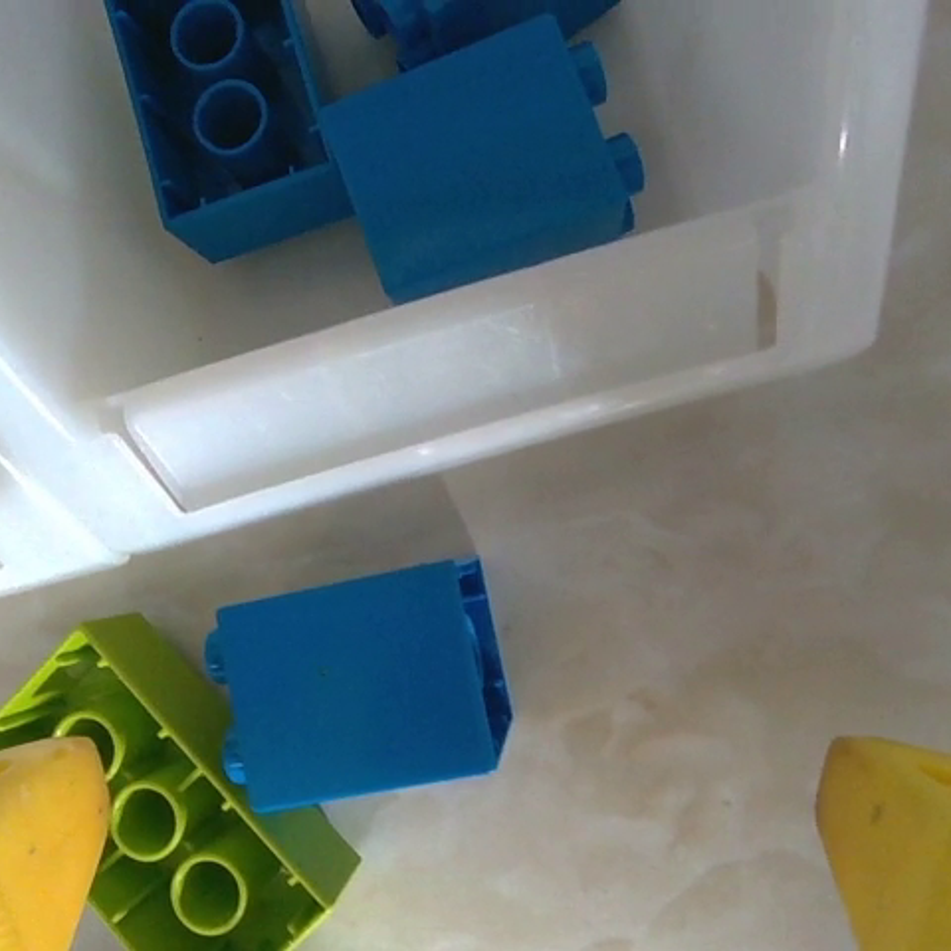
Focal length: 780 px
<question>Supposing the image were spun a quarter turn four times, would the lime green lego near (163,823) lie to the right or left of the loose blue lego near (357,684)?</question>
<answer>left</answer>
<question>If the gripper must move away from the lime green lego near (163,823), should it shift right or left in this view?</question>
<answer>right</answer>
